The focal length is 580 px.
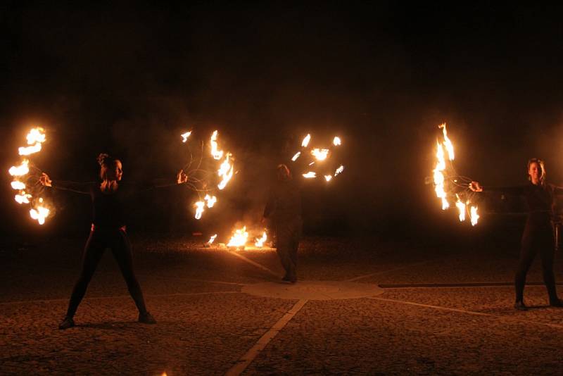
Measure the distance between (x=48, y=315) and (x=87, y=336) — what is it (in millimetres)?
1458

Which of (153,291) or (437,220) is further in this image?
(437,220)

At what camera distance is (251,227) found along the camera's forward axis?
17.9 m

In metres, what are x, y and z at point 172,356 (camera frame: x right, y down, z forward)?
(-1.02, 1.58, 5.41)

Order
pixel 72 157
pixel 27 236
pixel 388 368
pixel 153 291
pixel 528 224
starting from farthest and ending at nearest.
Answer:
1. pixel 72 157
2. pixel 27 236
3. pixel 153 291
4. pixel 528 224
5. pixel 388 368

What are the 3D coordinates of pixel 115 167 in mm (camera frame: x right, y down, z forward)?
(-1968, -238, 6836)

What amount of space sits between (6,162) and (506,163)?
63.7 ft

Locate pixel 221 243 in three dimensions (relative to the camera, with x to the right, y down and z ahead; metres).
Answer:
(-1.82, 1.69, 17.39)

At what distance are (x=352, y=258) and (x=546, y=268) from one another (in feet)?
21.3

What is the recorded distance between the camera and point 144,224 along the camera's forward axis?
24.9 metres

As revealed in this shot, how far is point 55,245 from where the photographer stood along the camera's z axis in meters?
17.5

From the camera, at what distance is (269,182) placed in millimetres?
21594

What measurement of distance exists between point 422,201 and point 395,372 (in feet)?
74.0

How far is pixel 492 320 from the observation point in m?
6.98

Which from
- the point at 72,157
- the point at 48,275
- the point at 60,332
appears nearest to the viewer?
the point at 60,332

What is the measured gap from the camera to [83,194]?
2531cm

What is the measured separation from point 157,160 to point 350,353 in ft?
67.6

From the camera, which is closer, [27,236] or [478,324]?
[478,324]

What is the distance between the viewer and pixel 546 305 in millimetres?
7824

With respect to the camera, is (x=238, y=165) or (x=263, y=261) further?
(x=238, y=165)

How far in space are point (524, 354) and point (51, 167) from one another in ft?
75.1

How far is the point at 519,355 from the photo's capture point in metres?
5.39

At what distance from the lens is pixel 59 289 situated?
377 inches
